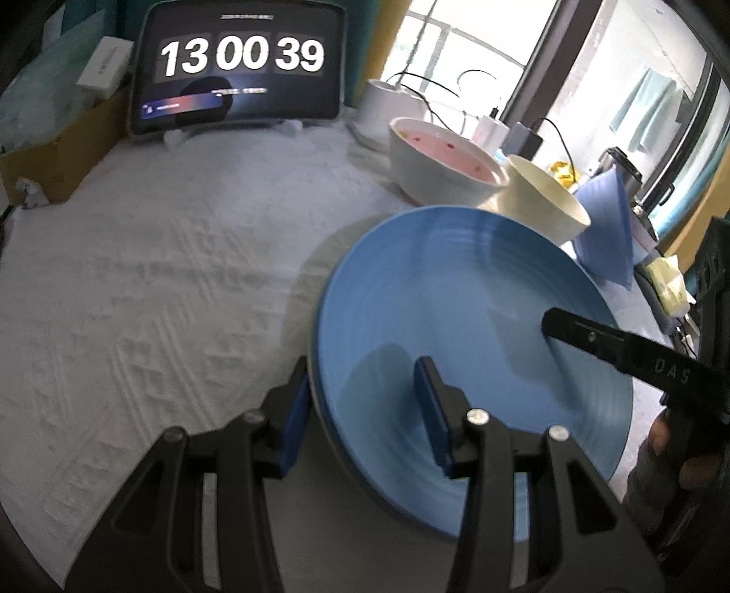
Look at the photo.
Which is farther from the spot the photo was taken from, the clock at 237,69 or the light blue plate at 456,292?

The clock.

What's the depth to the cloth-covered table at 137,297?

About 11.9 cm.

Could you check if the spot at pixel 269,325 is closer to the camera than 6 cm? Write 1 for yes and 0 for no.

0

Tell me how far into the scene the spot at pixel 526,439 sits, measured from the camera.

About 6.8 cm.

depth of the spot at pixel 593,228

About 23.5 cm.

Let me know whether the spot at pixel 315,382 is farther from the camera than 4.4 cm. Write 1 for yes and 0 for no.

1

